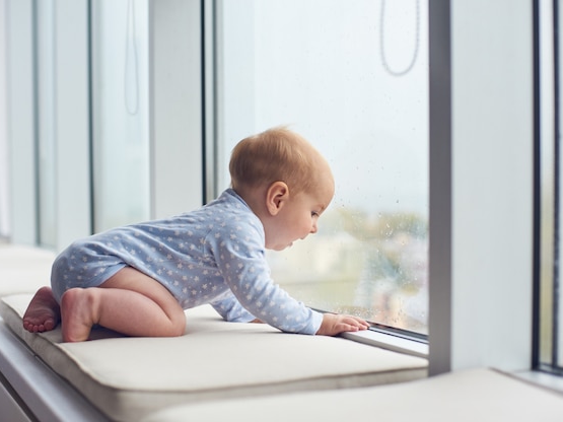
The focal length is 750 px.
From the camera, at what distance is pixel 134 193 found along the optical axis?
259 centimetres

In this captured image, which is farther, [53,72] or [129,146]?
[53,72]

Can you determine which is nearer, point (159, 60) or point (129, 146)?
point (159, 60)

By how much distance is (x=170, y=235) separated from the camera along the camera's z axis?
4.15ft

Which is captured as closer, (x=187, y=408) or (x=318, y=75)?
(x=187, y=408)

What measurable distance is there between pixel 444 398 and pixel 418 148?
23.1 inches

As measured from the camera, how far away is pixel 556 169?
3.29ft

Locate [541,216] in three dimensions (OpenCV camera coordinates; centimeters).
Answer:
(35, 1, 101)

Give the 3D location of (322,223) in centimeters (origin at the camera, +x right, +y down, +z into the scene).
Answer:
(9, 3, 160)

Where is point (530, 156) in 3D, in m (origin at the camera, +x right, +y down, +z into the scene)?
(0.33, -0.07, 0.99)

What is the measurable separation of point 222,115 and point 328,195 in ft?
2.59

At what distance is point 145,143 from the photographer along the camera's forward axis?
8.17ft

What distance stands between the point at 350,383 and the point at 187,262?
42 centimetres

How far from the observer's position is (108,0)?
2797 millimetres

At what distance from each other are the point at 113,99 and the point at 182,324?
1.75 m

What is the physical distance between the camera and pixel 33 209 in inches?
154

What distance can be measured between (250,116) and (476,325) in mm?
1117

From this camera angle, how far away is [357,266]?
1466 millimetres

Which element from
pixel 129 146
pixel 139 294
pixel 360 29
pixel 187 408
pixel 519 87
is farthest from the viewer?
pixel 129 146

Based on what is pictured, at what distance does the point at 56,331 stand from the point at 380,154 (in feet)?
2.14

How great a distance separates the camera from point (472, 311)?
952 millimetres

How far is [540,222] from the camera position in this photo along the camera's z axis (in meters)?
1.01

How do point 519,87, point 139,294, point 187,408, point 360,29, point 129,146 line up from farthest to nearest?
point 129,146
point 360,29
point 139,294
point 519,87
point 187,408
